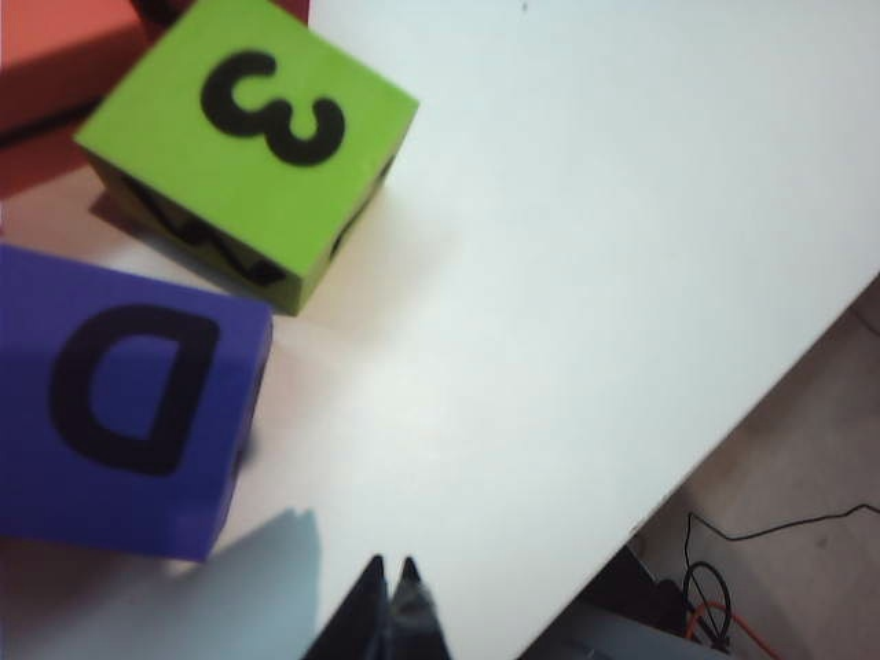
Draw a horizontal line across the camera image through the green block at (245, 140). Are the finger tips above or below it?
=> Below.
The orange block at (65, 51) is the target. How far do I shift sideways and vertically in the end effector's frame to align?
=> Left 6.8 cm, then up 6.8 cm.
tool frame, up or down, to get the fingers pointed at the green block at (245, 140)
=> Up.
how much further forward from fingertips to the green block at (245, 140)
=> 6.7 cm.
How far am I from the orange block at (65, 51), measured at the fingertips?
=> 11.8 cm.
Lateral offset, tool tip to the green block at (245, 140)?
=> Left 3.4 cm.
